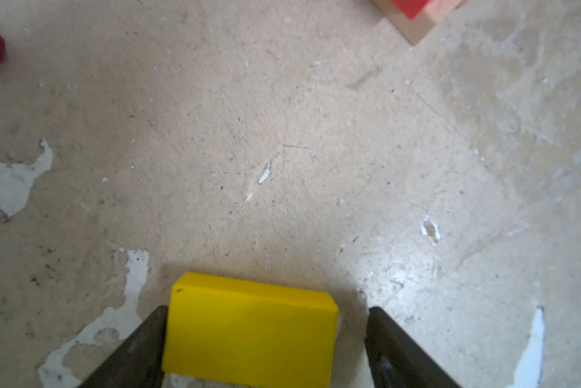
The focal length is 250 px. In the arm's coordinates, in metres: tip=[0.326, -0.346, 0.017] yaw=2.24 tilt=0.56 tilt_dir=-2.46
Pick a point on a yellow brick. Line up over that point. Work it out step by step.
Yellow brick: at (250, 334)
Going straight down, the gripper lands at: (267, 325)
Error right in the picture ≈ -0.006 m
Error up in the picture ≈ 0.002 m
Picture right, in the arm's axes = (cos(yaw), sin(yaw)) = (cos(2.24), sin(2.24)) = (-0.620, 0.784)
Picture up, in the arm's axes = (-sin(yaw), cos(yaw)) = (-0.784, -0.620)
Move = error right × picture right + error up × picture up = -0.006 × (-0.620, 0.784) + 0.002 × (-0.784, -0.620) = (0.002, -0.006) m
New position = tip + move = (0.326, -0.346) + (0.002, -0.006) = (0.328, -0.352) m
Length of the move = √(0.002² + (-0.006)²) = 0.006 m
Lined up to begin with (within 0.02 m)? 0.006 < 0.02, so yes
